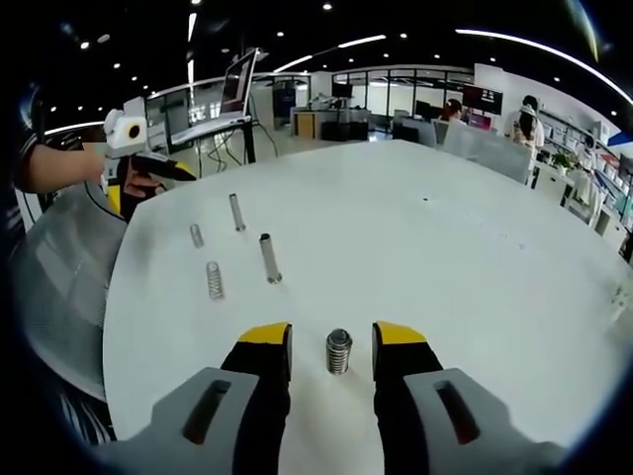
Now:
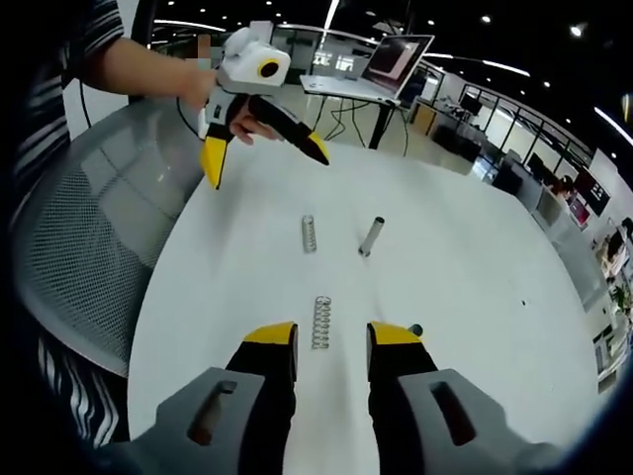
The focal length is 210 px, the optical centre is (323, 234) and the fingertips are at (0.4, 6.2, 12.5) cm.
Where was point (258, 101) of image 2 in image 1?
[136, 158]
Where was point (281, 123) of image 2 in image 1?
[156, 167]
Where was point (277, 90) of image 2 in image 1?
[145, 146]
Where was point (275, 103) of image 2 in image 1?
[147, 154]
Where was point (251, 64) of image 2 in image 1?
[122, 132]
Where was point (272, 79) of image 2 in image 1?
[139, 138]
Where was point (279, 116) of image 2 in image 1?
[153, 163]
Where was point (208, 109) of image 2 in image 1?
[104, 173]
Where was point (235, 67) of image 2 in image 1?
[113, 139]
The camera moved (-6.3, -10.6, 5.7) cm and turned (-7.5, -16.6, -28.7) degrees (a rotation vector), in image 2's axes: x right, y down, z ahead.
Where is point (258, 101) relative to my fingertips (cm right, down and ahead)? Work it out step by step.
Match in image 1: (136, 158)
Lens distortion: too large to triangulate
Estimated depth ~ 21.6 cm
Right of the camera ~ -8.2 cm
Down from the camera ~ -16.7 cm
From the fingertips = (right, down, depth) - fingertips = (-8.2, -16.7, 21.6) - (0.4, 6.2, 12.5) = (-8.6, -22.9, 9.1) cm
Would closing now pinch that exact spot? no
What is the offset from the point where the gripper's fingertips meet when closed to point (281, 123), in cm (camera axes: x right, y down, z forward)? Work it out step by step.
Match in image 1: (156, 167)
Lens distortion: too large to triangulate
Estimated depth ~ 24.0 cm
Right of the camera ~ -5.5 cm
Down from the camera ~ -14.3 cm
From the fingertips = (right, down, depth) - fingertips = (-5.5, -14.3, 24.0) - (0.4, 6.2, 12.5) = (-5.9, -20.5, 11.5) cm
Would closing now pinch that exact spot? no
